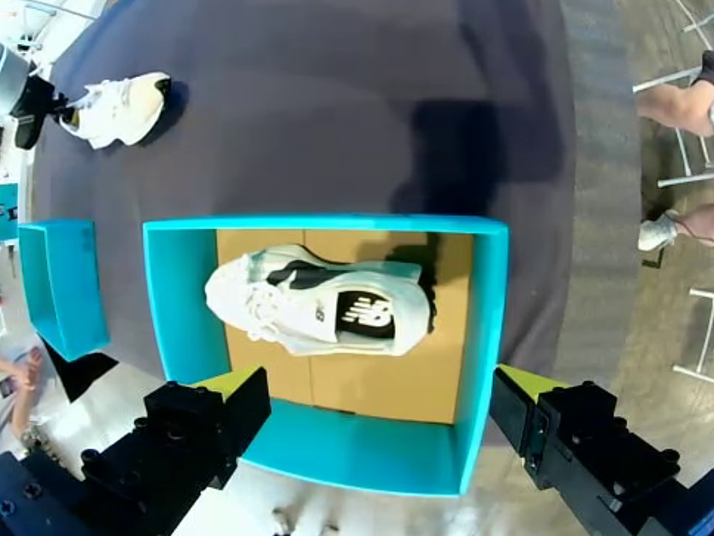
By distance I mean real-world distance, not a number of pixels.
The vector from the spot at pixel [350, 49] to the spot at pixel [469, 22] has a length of 16 centimeters.
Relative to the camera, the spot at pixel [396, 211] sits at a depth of 36 centimeters.
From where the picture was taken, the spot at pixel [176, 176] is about 44 centimeters away.
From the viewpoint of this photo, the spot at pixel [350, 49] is 34 centimeters away.
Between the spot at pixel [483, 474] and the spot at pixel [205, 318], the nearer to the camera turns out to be the spot at pixel [205, 318].
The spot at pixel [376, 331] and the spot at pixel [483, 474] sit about 151 centimeters from each other.
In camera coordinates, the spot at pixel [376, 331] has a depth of 34 centimeters.
